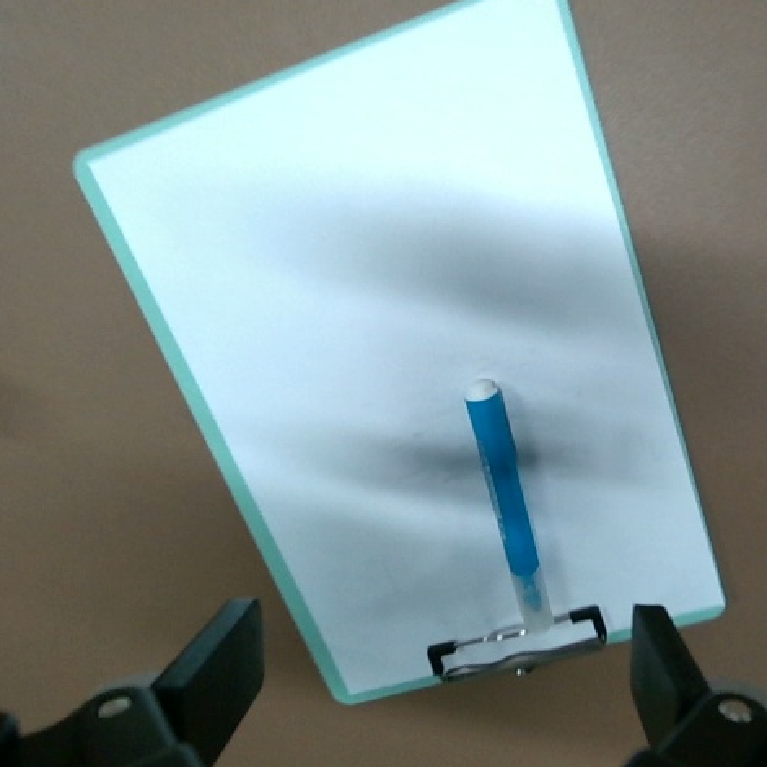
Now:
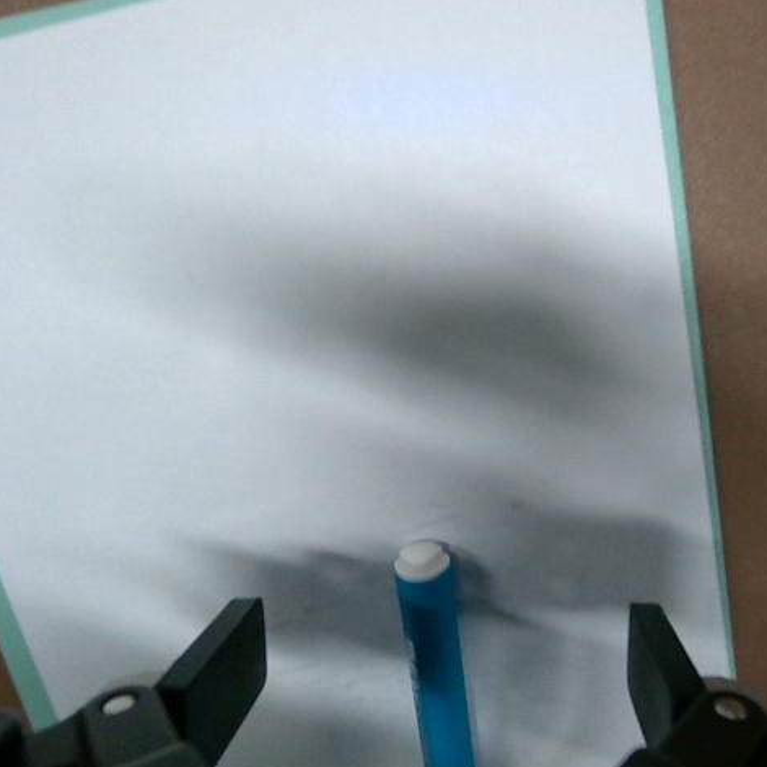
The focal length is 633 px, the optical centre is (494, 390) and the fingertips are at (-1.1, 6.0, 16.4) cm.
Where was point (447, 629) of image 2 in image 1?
[503, 430]
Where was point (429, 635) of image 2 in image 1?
[492, 434]
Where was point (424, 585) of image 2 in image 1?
[484, 402]
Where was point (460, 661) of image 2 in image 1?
[515, 452]
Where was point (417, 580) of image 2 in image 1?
[479, 400]
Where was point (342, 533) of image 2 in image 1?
[429, 382]
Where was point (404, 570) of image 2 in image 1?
[471, 396]
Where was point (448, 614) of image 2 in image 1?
[502, 421]
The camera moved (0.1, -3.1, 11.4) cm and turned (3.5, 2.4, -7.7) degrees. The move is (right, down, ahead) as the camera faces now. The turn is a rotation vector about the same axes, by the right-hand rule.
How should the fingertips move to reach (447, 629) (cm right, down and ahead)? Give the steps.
Same point in image 1: (503, 430)
Lens distortion: small
Corrected for the turn = (503, 430) rotated by (-3.5, -2.4, 7.7) degrees = (468, 468)
Shift in y = 468 - 629 = -161 px
Pixels from centre = 468 - 390 = 78 px
Depth = (focal length * move down - pixels from centre * move ahead) / shift = (633 * (-3.1) - 78 * 11.4) / (-161) = (-1962.3 - 889.2) / (-161) = -2851.5 / (-161) = 17.7 cm
Right of the camera = (x - centre x) * depth / focal length = (447 - 494) * 17.7 / 633 = -1.3 cm
Down from the camera = (y - centre y) * depth / focal length = (629 - 390) * 17.7 / 633 = 6.7 cm
From the fingertips = (right, down, depth) - fingertips = (-1.3, 6.7, 17.7) - (-1.1, 6.0, 16.4) = (-0.2, 0.7, 1.3) cm
Between the fingers? maybe
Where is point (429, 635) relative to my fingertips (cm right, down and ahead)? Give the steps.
Same point in image 1: (492, 434)
Lens distortion: small
Corrected for the turn = (492, 434) rotated by (-3.5, -2.4, 7.7) degrees = (457, 471)
Shift in y = 471 - 635 = -164 px
Pixels from centre = 471 - 390 = 81 px
Depth = (focal length * move down - pixels from centre * move ahead) / shift = (633 * (-3.1) - 81 * 11.4) / (-164) = (-1962.3 - 923.4) / (-164) = -2885.7 / (-164) = 17.6 cm
Right of the camera = (x - centre x) * depth / focal length = (429 - 494) * 17.6 / 633 = -1.8 cm
Down from the camera = (y - centre y) * depth / focal length = (635 - 390) * 17.6 / 633 = 6.8 cm
From the fingertips = (right, down, depth) - fingertips = (-1.8, 6.8, 17.6) - (-1.1, 6.0, 16.4) = (-0.7, 0.8, 1.2) cm
Between the fingers? maybe
